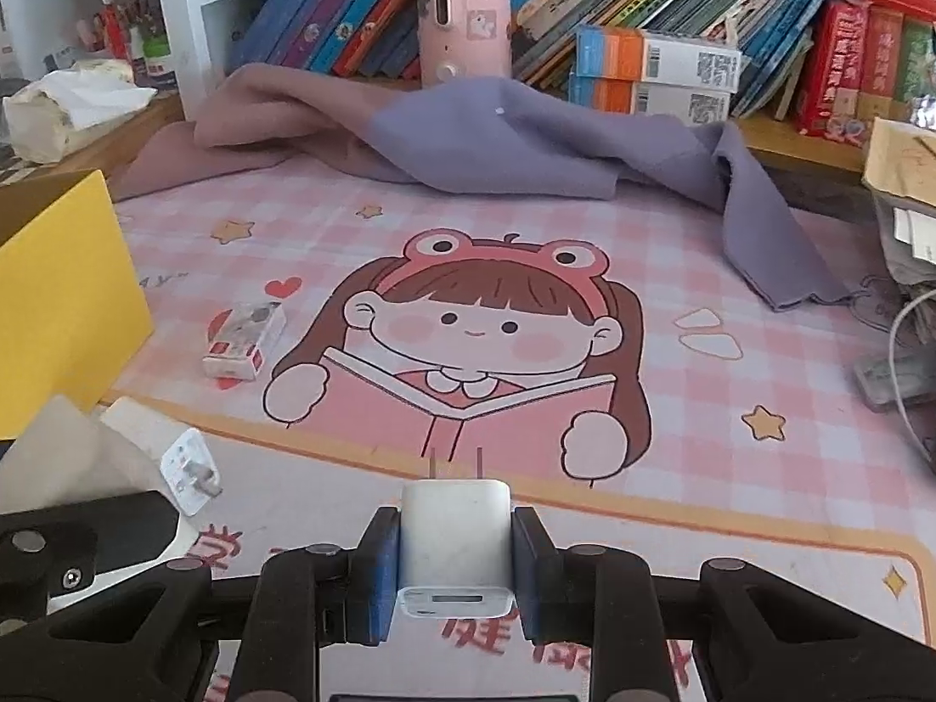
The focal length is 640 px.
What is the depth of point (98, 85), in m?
0.500
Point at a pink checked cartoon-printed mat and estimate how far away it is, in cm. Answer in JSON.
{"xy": [728, 401], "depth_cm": 32.4}
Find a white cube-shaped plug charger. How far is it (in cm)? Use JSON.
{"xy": [456, 541], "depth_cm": 12.9}
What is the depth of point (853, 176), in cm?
47.1
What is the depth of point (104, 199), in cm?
31.9
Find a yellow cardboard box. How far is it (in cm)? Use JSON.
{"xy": [14, 308], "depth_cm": 26.5}
